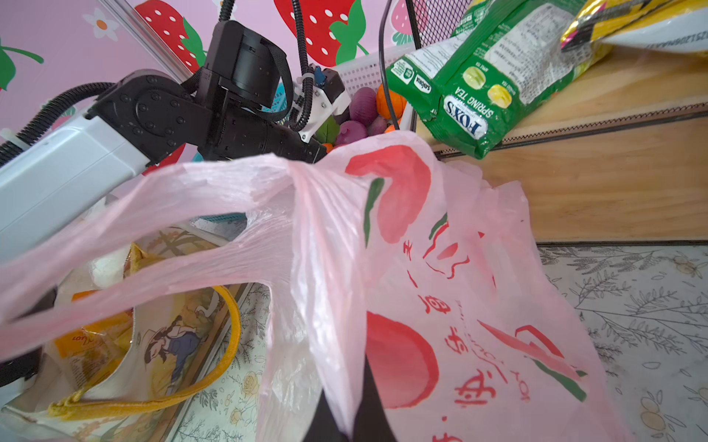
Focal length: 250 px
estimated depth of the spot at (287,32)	527 millimeters
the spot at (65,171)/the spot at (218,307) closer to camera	The spot at (65,171)
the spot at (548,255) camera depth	278 millimeters
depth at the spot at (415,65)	219 millimeters
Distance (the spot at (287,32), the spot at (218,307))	534 millimeters
